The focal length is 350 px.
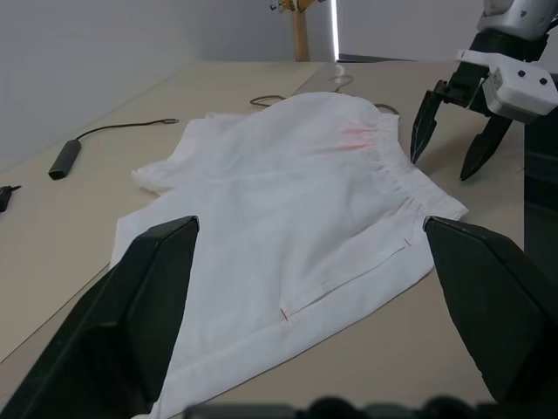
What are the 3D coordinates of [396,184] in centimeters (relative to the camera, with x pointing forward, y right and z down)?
(37.8, 13.4, -2.8)

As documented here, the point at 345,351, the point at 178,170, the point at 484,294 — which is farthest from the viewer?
the point at 178,170

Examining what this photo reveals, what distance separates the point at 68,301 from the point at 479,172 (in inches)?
18.11

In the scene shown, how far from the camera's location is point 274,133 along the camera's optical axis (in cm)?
51.0

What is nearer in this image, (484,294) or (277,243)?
(484,294)

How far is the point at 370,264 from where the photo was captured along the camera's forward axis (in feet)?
0.995

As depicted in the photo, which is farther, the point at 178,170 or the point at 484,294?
the point at 178,170

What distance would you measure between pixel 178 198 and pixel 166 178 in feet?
0.215

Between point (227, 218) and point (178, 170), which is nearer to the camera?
point (227, 218)

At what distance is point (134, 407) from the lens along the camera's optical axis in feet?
0.226

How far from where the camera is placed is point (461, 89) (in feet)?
1.005

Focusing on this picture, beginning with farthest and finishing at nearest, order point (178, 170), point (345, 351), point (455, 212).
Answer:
1. point (178, 170)
2. point (455, 212)
3. point (345, 351)

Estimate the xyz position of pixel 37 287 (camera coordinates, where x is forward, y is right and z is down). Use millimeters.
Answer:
(362, -255, 84)

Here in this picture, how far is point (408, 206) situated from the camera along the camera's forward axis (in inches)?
13.68

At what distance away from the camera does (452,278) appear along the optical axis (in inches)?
3.48

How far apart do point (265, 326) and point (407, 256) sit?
5.50 inches

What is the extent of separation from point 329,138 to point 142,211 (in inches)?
10.53

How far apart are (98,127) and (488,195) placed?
68.9 centimetres

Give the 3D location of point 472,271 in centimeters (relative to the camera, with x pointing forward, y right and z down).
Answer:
(7.9, 4.6, 1.5)

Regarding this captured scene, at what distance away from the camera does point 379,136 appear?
18.78 inches

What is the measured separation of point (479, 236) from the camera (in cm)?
7.9

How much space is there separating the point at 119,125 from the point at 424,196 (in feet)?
1.942

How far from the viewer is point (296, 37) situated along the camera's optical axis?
0.810 metres
